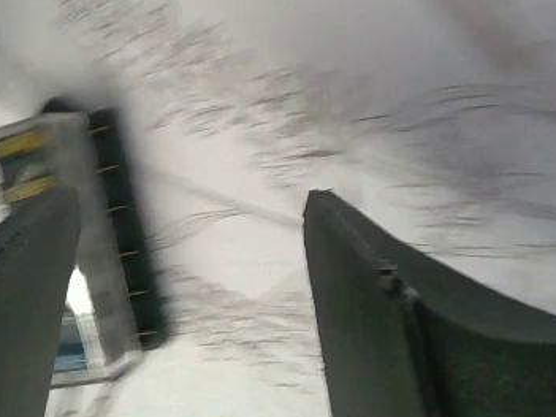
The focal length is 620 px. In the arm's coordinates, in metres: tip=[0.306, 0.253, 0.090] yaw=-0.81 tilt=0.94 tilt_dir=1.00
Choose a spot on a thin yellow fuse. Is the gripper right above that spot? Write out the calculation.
Thin yellow fuse: at (27, 140)
Going straight down, the gripper lands at: (260, 181)
Offset right in the image ≈ -0.082 m
Offset up in the image ≈ 0.016 m
Image right, in the arm's axes = (cos(yaw), sin(yaw)) = (cos(-0.81), sin(-0.81)) = (0.689, -0.724)
Image up, in the arm's axes = (-sin(yaw), cos(yaw)) = (0.724, 0.689)
Move = offset right × image right + offset up × image up = -0.082 × (0.689, -0.724) + 0.016 × (0.724, 0.689) = (-0.045, 0.070) m
Target = tip + move = (0.306, 0.253) + (-0.045, 0.070) = (0.261, 0.323) m
Length of the move = √((-0.045)² + 0.070²) = 0.083 m
Lined up (within 0.02 m)? 0.083 ≥ 0.02, so no
